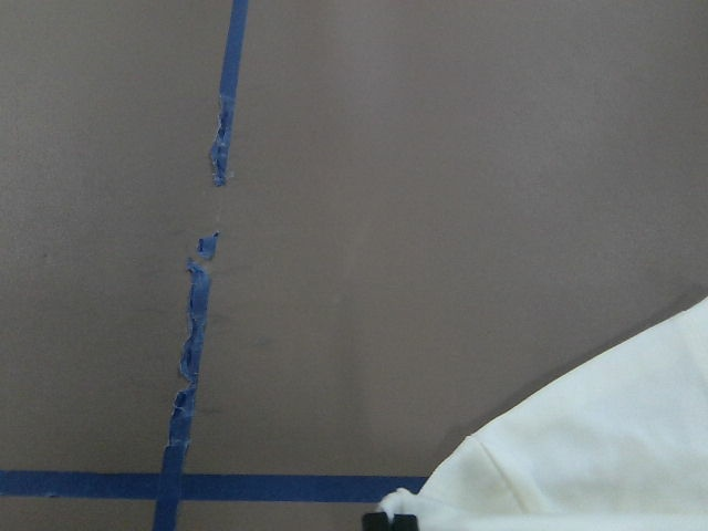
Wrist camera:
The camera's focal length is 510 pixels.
Operator: What's the distance from my viewpoint to pixel (665, 184)?
Robot: 26 cm
Operator: What's the distance from my viewpoint to pixel (325, 197)?
Robot: 26 cm
Operator: What's the distance from my viewpoint to pixel (551, 435)?
Robot: 21 cm
